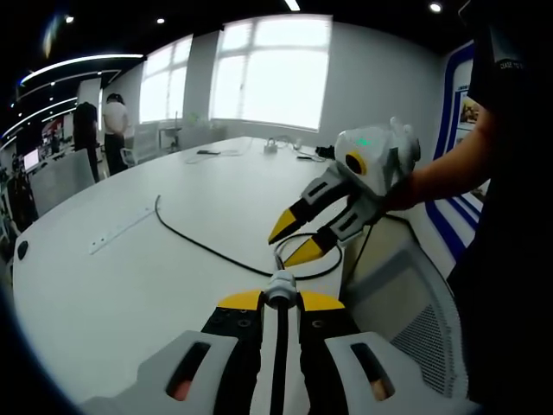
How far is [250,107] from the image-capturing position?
230.4 cm

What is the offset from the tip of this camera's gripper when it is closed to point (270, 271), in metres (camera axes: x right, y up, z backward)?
(-0.022, -0.070, -0.256)

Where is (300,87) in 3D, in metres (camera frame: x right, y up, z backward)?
(0.260, 1.558, -1.947)

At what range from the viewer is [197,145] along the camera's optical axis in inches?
59.72

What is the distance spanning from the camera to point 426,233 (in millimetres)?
1625

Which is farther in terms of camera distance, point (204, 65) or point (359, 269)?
point (204, 65)

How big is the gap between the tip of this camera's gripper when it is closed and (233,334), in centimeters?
5.7

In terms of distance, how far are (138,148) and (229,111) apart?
1528 millimetres

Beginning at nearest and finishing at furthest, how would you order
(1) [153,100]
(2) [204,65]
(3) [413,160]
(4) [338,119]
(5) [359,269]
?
(3) [413,160], (5) [359,269], (4) [338,119], (2) [204,65], (1) [153,100]

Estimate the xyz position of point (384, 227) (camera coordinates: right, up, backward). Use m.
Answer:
(1.393, -0.237, -2.157)

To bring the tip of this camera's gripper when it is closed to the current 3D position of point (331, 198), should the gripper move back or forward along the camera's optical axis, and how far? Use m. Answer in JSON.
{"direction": "forward", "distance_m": 0.105}

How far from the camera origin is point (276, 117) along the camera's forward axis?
2.245 m

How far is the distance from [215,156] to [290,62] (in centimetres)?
179.0

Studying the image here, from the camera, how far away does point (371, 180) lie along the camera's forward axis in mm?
159

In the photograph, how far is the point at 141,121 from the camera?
124.77 inches

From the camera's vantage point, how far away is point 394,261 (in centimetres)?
27.1

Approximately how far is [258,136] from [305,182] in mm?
1833

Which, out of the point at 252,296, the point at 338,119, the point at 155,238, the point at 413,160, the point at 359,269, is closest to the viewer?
the point at 252,296

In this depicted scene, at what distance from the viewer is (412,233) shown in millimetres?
2050

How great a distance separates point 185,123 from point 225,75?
1185 mm

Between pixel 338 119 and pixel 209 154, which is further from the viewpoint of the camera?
pixel 338 119

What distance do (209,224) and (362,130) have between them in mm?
449

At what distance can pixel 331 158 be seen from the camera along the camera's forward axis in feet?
4.853

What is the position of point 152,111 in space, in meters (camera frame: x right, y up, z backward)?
(-2.896, 2.250, -2.954)

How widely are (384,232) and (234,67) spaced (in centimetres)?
315.7

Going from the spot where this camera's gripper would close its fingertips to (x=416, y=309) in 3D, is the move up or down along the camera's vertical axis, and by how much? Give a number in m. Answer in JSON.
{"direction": "down", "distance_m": 0.089}

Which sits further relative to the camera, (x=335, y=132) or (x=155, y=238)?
(x=335, y=132)
